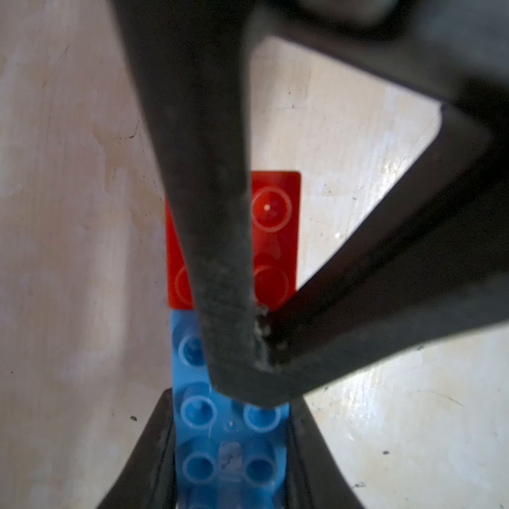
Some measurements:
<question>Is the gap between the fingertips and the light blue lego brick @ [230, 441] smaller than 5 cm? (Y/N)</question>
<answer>Y</answer>
